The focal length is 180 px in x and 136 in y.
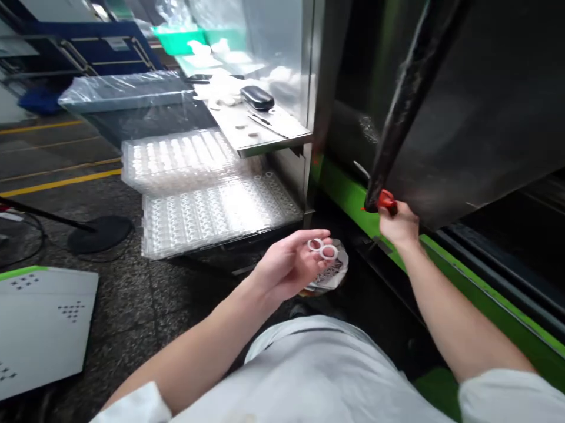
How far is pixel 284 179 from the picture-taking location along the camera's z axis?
0.688 m

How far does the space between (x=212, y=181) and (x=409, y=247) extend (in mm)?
733

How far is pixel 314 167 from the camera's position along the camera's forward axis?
45.6 cm

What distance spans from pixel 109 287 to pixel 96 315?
214 millimetres

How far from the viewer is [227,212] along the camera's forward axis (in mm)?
681

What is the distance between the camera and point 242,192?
731 millimetres

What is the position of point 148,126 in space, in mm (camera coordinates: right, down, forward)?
(-547, -467, 820)

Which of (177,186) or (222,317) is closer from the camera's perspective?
(222,317)

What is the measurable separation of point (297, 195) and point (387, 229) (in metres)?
0.365

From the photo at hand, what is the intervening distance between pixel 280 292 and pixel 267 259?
52mm

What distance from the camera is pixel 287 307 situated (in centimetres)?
119.5

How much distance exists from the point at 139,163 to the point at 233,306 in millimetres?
797

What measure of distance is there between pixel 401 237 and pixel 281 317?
1.190m

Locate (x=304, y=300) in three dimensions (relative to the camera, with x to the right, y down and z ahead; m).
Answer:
(0.147, 0.784, 1.203)

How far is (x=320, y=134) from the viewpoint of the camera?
363mm

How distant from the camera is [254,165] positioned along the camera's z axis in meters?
0.800

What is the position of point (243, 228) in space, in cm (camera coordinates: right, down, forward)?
(-12.8, 7.5, 62.6)

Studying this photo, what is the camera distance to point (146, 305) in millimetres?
1269

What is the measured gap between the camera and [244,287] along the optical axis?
8.32 inches
